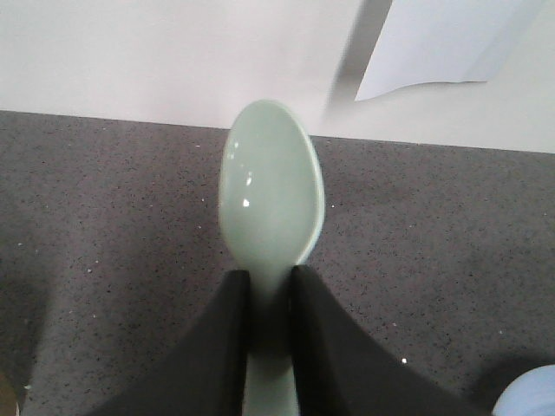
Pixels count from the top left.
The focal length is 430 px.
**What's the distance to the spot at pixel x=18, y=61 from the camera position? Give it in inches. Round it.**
18

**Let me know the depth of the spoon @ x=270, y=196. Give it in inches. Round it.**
5

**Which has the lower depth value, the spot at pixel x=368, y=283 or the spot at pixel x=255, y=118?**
spot at pixel x=255, y=118

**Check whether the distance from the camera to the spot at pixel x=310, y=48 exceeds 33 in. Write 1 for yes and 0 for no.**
0

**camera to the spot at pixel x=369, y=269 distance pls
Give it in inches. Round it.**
17

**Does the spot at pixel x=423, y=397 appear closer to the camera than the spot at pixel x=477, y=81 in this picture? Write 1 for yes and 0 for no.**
1

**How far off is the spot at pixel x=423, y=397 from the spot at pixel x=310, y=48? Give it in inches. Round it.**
18

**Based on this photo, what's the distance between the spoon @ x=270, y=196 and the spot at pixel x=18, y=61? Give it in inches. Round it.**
17

